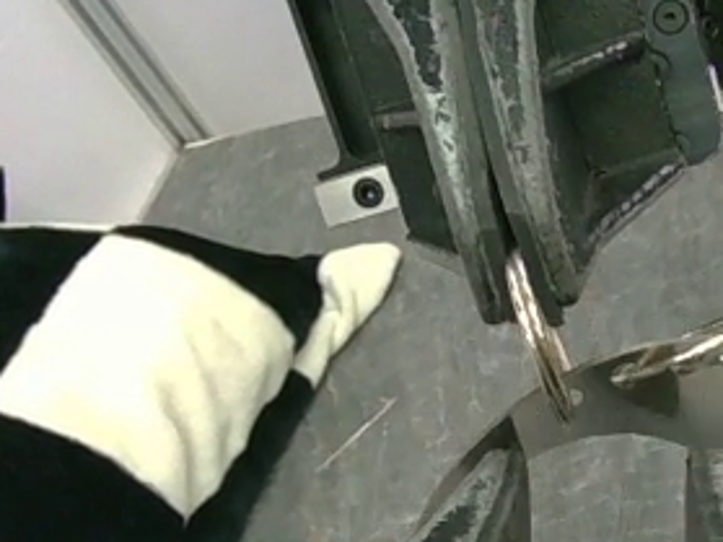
| viewer distance to pixel (348, 63) | 0.22 meters |
| pixel (382, 107) depth (from camera) | 0.21 meters |
| nearest pick (pixel (177, 372), pixel (6, 86)) | pixel (177, 372) |
| depth of pixel (405, 379) | 0.77 meters |
| pixel (286, 24) distance from lens | 1.06 meters |
| pixel (216, 32) depth (from camera) | 1.09 meters |
| range pixel (177, 372) to pixel (348, 63) | 0.51 meters |
| range pixel (286, 24) to pixel (6, 86) | 0.24 meters |
